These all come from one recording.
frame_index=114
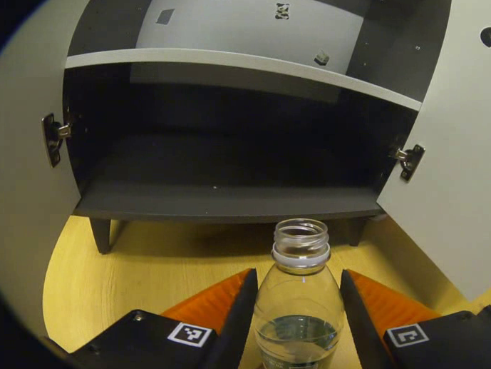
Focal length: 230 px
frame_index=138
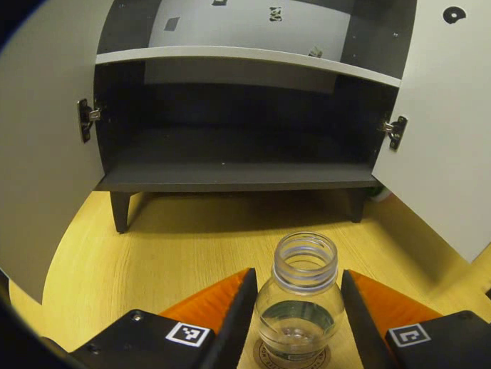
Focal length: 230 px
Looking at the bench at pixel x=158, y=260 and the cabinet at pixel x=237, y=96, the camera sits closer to the bench.
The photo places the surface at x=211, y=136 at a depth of 46 centimetres.
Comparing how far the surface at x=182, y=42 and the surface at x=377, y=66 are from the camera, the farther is the surface at x=182, y=42.
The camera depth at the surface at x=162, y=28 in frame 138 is 40 centimetres.
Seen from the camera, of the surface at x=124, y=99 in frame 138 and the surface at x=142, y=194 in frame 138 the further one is the surface at x=142, y=194 in frame 138.
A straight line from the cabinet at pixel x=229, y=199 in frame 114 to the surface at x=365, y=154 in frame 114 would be 26 centimetres long.
